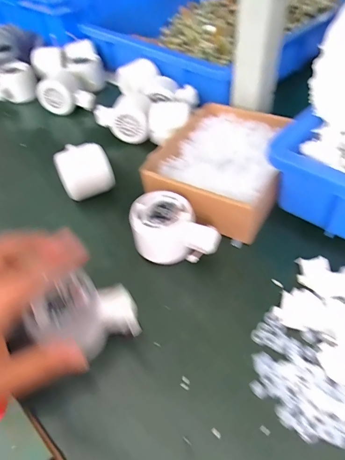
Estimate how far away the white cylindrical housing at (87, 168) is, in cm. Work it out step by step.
Opposite edges: (68, 144), (88, 198)
Physical size ~ 7.1 cm
Size in the image = sqrt((88 - 68)**2 + (198 - 144)**2) = 58 px
Focal length ~ 340 px
Depth = focal length * physical size / size in the image = 340 * 7.1 / 58 = 41.6 cm
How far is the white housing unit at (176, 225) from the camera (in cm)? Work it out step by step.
Opposite edges: (132, 234), (220, 235)
Physical size ~ 8.9 cm
Size in the image = sqrt((220 - 132)**2 + (235 - 234)**2) = 88 px
Depth = focal length * physical size / size in the image = 340 * 8.9 / 88 = 34.4 cm
